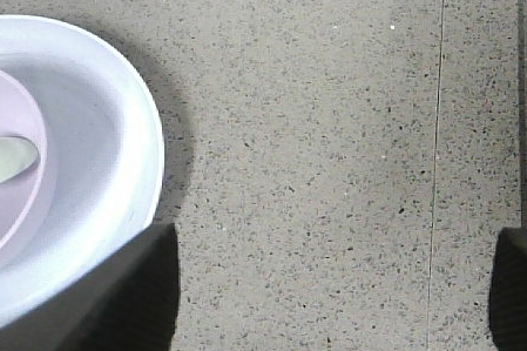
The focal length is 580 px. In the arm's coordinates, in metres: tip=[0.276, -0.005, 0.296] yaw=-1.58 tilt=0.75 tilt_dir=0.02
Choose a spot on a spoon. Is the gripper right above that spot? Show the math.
Spoon: pixel (0, 159)
Spot straight below the gripper: (340, 325)
Offset right in the image ≈ -0.199 m
Offset up in the image ≈ 0.087 m
Image right, in the arm's axes = (cos(yaw), sin(yaw)) = (cos(-1.58), sin(-1.58)) = (-0.009, -1.000)
Image up, in the arm's axes = (-sin(yaw), cos(yaw)) = (1.000, -0.009)
Move = offset right * image right + offset up * image up = -0.199 * (-0.009, -1.000) + 0.087 * (1.000, -0.009) = (0.089, 0.198) m
New position = tip + move = (0.276, -0.005) + (0.089, 0.198) = (0.365, 0.193) m
Length of the move = sqrt(0.089^2 + 0.198^2) = 0.217 m
Lined up (within 0.02 m)? 0.217 >= 0.02, so no
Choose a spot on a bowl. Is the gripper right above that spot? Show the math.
Bowl: pixel (5, 215)
Spot straight below the gripper: (340, 325)
Offset right in the image ≈ -0.199 m
Offset up in the image ≈ 0.058 m
Image right, in the arm's axes = (cos(yaw), sin(yaw)) = (cos(-1.58), sin(-1.58)) = (-0.009, -1.000)
Image up, in the arm's axes = (-sin(yaw), cos(yaw)) = (1.000, -0.009)
Move = offset right * image right + offset up * image up = -0.199 * (-0.009, -1.000) + 0.058 * (1.000, -0.009) = (0.060, 0.198) m
New position = tip + move = (0.276, -0.005) + (0.060, 0.198) = (0.336, 0.193) m
Length of the move = sqrt(0.060^2 + 0.198^2) = 0.207 m
Lined up (within 0.02 m)? 0.207 >= 0.02, so no
